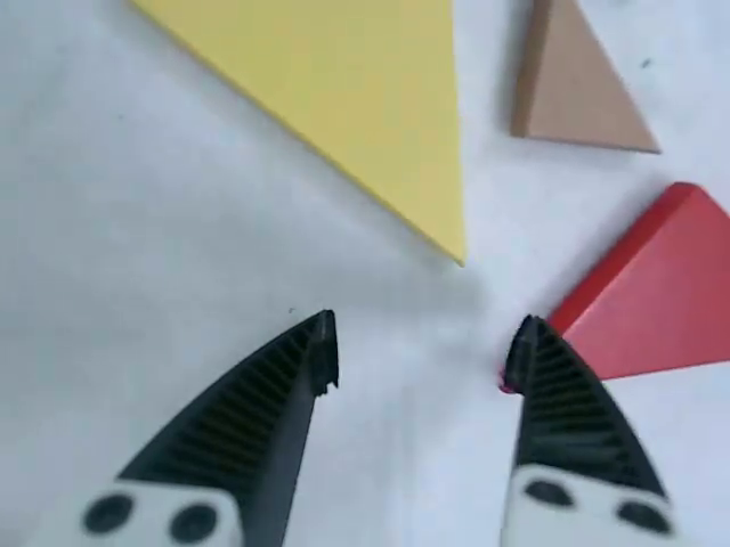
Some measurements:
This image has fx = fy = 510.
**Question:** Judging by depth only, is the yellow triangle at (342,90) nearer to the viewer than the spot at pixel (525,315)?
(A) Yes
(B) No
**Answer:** A

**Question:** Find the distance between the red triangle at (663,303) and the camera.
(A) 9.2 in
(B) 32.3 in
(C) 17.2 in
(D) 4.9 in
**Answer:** D

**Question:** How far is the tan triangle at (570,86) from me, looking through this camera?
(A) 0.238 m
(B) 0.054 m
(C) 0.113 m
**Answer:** C

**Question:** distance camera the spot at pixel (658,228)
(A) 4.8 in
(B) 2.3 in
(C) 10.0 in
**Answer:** A

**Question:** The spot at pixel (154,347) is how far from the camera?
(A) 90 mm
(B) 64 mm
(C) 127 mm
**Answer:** C

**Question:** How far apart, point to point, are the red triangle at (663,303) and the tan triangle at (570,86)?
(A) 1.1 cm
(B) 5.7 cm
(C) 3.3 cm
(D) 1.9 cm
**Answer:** B

